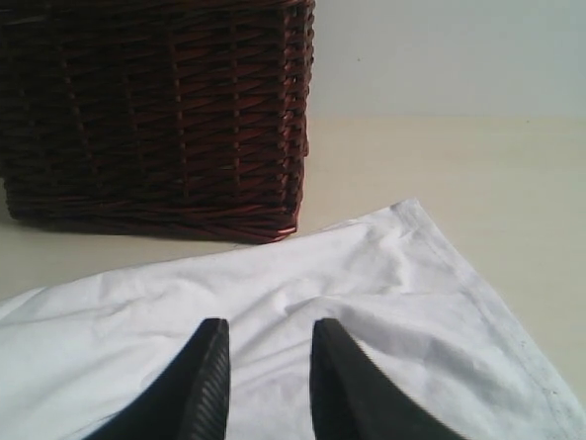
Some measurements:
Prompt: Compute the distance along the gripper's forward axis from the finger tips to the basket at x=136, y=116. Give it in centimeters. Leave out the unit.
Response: 29.0

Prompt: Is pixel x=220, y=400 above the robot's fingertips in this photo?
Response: no

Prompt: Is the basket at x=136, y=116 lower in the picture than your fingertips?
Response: no

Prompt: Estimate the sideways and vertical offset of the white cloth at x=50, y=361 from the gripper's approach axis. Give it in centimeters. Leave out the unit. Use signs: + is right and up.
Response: [-14.1, -12.9]

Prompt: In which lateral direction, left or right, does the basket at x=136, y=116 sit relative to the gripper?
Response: left

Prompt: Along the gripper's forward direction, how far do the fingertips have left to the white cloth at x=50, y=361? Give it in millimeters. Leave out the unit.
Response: 170

